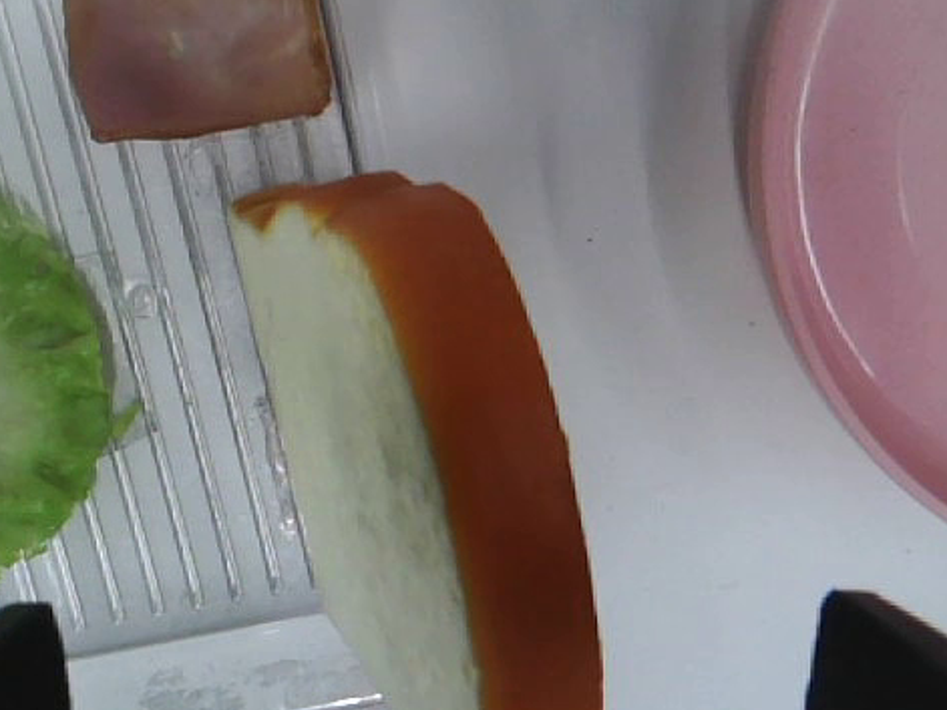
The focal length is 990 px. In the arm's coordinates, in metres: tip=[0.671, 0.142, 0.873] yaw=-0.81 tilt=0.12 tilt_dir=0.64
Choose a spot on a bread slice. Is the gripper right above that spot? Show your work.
Bread slice: at (415, 411)
Going straight down, the gripper lands at: (432, 610)
Gap right in the image ≈ -0.004 m
Gap up in the image ≈ 0.028 m
Image right, in the arm's axes = (cos(yaw), sin(yaw)) = (cos(-0.81), sin(-0.81)) = (0.689, -0.724)
Image up, in the arm's axes = (-sin(yaw), cos(yaw)) = (0.724, 0.689)
Move = gap right * image right + gap up * image up = -0.004 * (0.689, -0.724) + 0.028 * (0.724, 0.689) = (0.018, 0.022) m
Goal = tip + move = (0.671, 0.142) + (0.018, 0.022) = (0.689, 0.164) m
Distance to move = sqrt(0.018^2 + 0.022^2) = 0.028 m
Lined up (within 0.02 m)? 0.028 >= 0.02, so no
